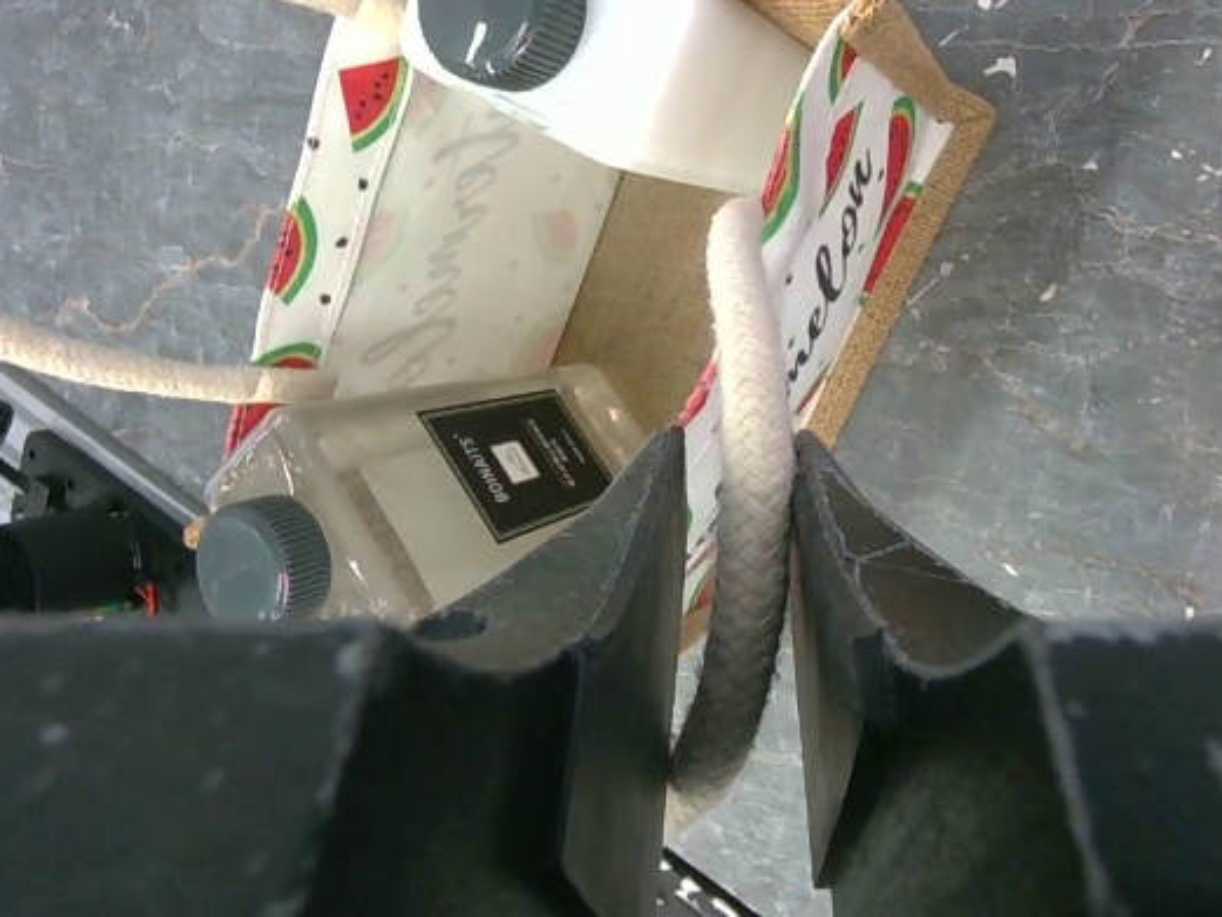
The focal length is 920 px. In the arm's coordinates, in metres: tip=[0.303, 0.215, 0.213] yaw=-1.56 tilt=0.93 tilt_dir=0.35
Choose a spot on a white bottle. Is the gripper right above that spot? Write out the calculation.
White bottle: pixel (589, 36)
Spot straight below the gripper: (961, 388)
Offset right in the picture ≈ -0.047 m
Offset up in the picture ≈ 0.085 m
Picture right, in the arm's axes = (cos(yaw), sin(yaw)) = (cos(-1.56), sin(-1.56)) = (0.011, -1.000)
Picture up, in the arm's axes = (-sin(yaw), cos(yaw)) = (1.000, 0.011)
Move = offset right · picture right + offset up · picture up = -0.047 · (0.011, -1.000) + 0.085 · (1.000, 0.011) = (0.084, 0.048) m
New position = tip + move = (0.303, 0.215) + (0.084, 0.048) = (0.387, 0.263) m
Distance to move = √(0.084² + 0.048²) = 0.097 m
Lined up (within 0.02 m)? 0.097 ≥ 0.02, so no
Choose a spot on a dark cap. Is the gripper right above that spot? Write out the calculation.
Dark cap: pixel (500, 3)
Spot straight below the gripper: (961, 388)
Offset right in the picture ≈ -0.059 m
Offset up in the picture ≈ 0.089 m
Picture right, in the arm's axes = (cos(yaw), sin(yaw)) = (cos(-1.56), sin(-1.56)) = (0.011, -1.000)
Picture up, in the arm's axes = (-sin(yaw), cos(yaw)) = (1.000, 0.011)
Move = offset right · picture right + offset up · picture up = -0.059 · (0.011, -1.000) + 0.089 · (1.000, 0.011) = (0.088, 0.060) m
New position = tip + move = (0.303, 0.215) + (0.088, 0.060) = (0.391, 0.275) m
Distance to move = √(0.088² + 0.060²) = 0.107 m
Lined up (within 0.02 m)? 0.107 ≥ 0.02, so no
